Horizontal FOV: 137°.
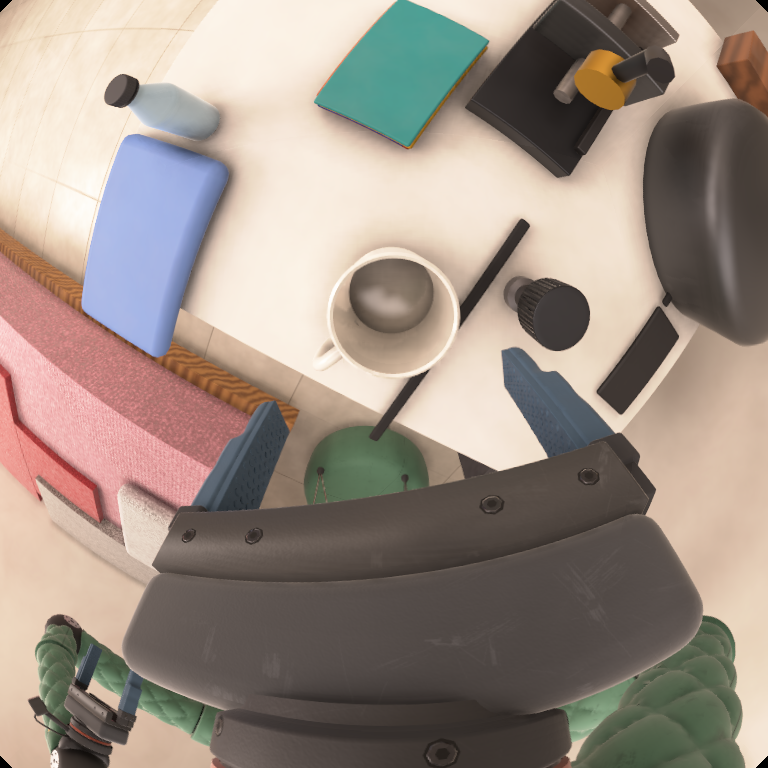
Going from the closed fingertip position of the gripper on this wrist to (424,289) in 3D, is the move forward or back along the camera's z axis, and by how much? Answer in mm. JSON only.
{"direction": "forward", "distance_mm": 132}

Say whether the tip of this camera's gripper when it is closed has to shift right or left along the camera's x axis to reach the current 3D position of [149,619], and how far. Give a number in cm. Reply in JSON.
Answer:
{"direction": "left", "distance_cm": 5.1}

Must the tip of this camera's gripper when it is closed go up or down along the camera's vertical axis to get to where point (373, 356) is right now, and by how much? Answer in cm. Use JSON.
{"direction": "up", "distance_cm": 2.6}

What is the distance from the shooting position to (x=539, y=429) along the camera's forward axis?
10.6 centimetres

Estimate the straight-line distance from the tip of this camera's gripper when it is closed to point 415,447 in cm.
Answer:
119.0

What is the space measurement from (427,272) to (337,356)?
0.382 feet

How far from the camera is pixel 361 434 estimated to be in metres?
1.23

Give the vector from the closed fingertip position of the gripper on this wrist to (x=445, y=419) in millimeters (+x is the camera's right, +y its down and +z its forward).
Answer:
(67, 36, 205)

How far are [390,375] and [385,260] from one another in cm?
11.2

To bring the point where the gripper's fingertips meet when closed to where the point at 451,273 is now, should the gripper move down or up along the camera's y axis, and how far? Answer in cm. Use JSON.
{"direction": "up", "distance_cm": 10.7}

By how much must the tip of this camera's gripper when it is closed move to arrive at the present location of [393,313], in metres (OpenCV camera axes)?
(0.007, -0.070, 0.143)

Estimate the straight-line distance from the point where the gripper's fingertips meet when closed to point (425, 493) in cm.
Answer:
9.2

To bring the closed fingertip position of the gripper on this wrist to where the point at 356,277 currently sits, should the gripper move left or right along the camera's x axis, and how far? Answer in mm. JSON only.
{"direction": "left", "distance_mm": 27}

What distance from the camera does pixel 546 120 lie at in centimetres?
18.8

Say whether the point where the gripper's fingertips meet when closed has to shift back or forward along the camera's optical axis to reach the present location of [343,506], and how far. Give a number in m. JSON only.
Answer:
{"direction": "back", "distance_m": 0.088}

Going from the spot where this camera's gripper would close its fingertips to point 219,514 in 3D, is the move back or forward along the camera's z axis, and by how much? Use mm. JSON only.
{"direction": "back", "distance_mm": 83}

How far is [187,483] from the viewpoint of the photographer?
841mm

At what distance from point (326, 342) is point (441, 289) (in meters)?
0.11

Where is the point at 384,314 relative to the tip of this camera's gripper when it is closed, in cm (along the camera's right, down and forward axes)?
(-0.2, -6.9, 14.3)

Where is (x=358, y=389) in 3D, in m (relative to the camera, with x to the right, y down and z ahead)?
(-0.027, 0.006, 0.340)
